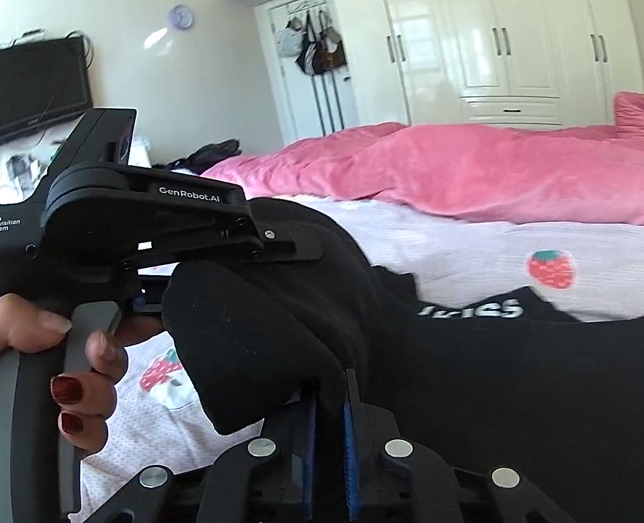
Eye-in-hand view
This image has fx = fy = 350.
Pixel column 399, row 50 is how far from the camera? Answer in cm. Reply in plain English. The distance between the lens and pixel column 399, row 50 is 224.5 cm.
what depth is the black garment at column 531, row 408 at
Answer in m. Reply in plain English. Looking through the camera, the black garment at column 531, row 408 is about 0.174 m away.
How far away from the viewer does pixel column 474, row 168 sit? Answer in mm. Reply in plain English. Pixel column 474, row 168 is at a depth of 482 mm.
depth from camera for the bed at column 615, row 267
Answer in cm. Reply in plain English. From the viewpoint of this photo, the bed at column 615, row 267 is 28.5 cm away.
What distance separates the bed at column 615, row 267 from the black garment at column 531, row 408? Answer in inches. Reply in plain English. The segment joining the bed at column 615, row 267 and the black garment at column 531, row 408 has a length of 9.6 in.
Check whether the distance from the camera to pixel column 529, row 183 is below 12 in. no
